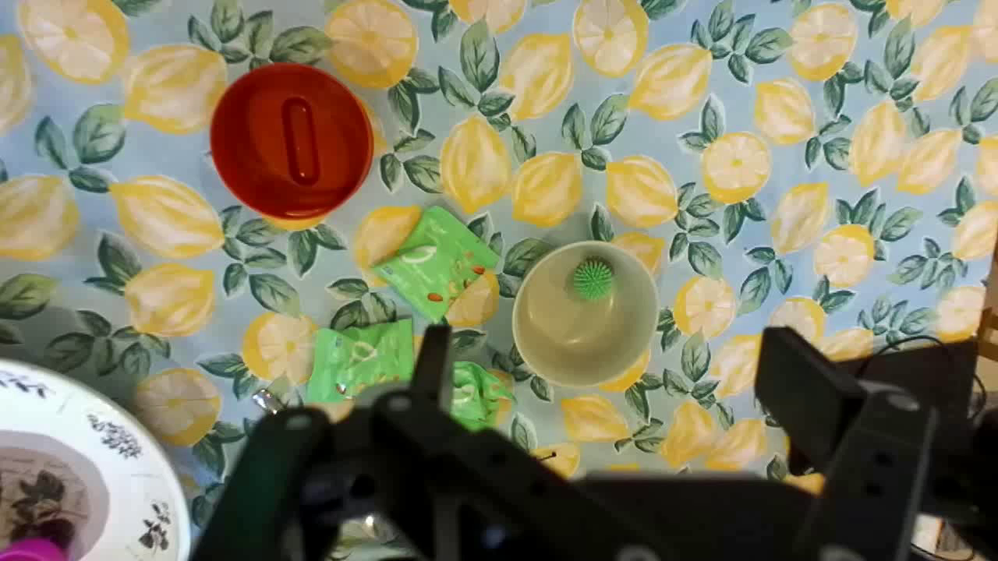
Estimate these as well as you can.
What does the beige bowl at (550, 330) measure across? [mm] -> approximately 140 mm
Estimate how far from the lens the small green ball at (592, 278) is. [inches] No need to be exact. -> approximately 22 in
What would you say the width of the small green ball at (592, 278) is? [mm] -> approximately 39 mm
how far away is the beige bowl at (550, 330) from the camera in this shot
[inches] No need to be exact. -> approximately 23 in
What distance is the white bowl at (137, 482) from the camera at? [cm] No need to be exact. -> approximately 54 cm
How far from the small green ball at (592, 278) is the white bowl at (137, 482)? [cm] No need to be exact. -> approximately 47 cm
